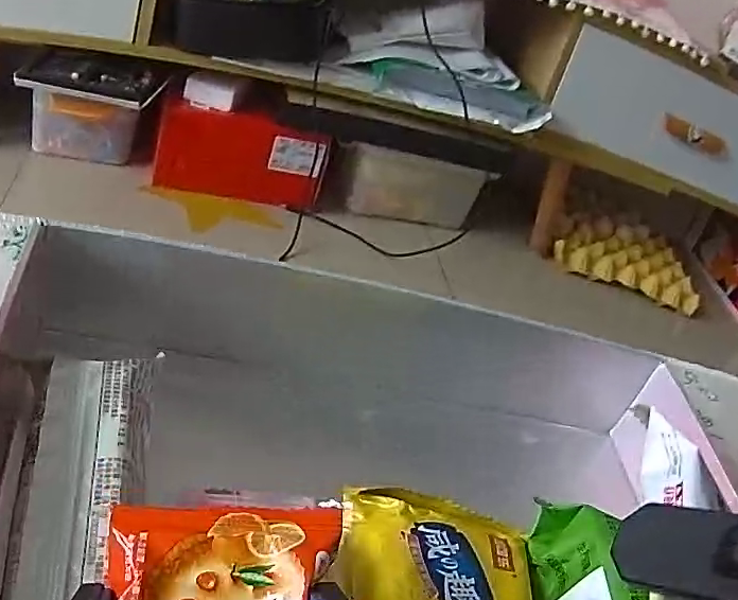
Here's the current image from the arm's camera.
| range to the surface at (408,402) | 11.7 in. |
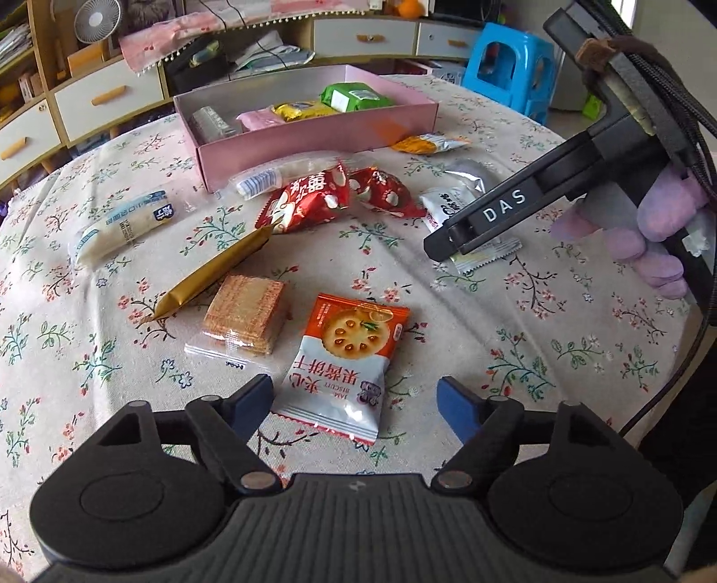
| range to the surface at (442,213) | 8.5 in. |
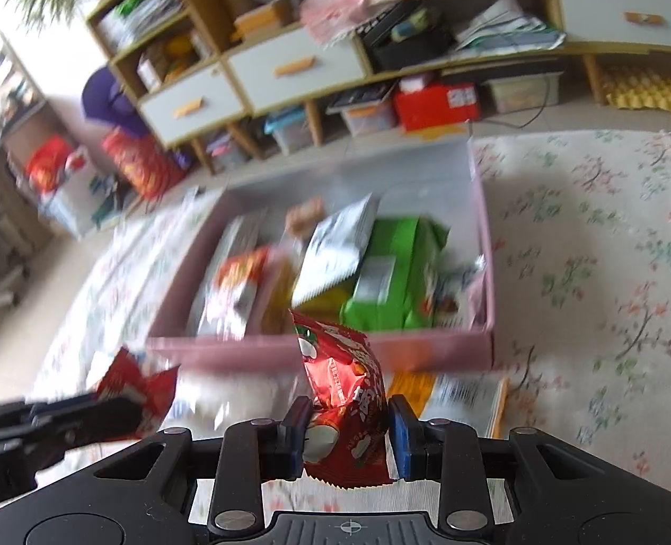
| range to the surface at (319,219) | 13.0 in. |
